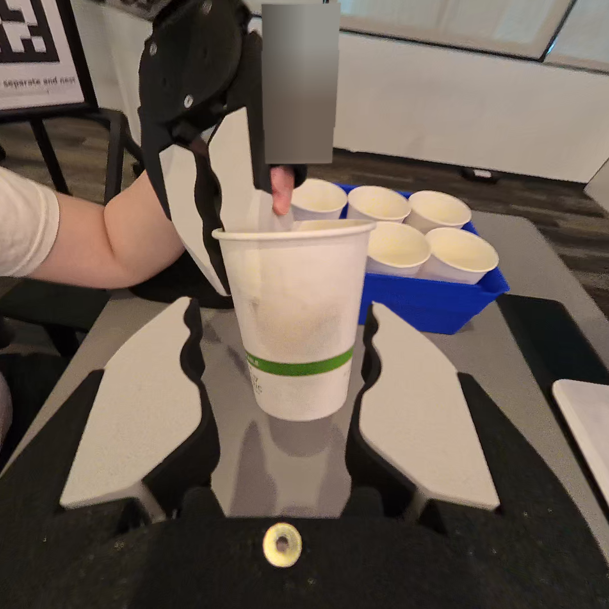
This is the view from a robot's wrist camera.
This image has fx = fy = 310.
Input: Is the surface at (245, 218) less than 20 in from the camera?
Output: yes
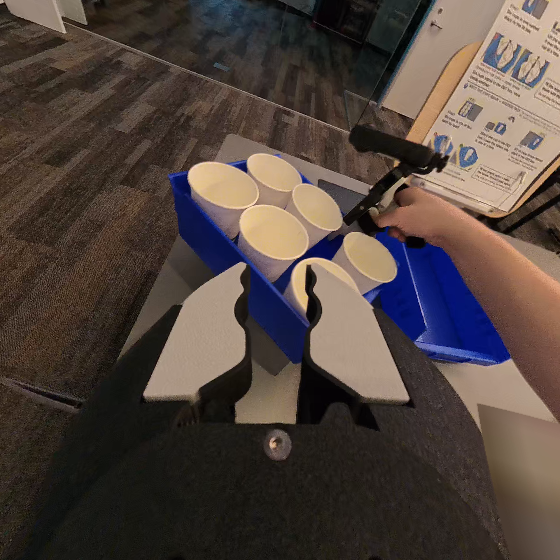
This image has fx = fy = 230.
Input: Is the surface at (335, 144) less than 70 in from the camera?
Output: no
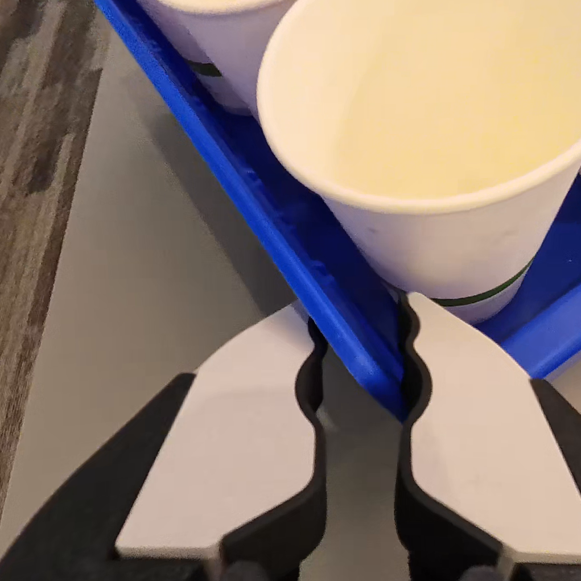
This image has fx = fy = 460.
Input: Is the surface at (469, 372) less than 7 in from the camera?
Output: yes
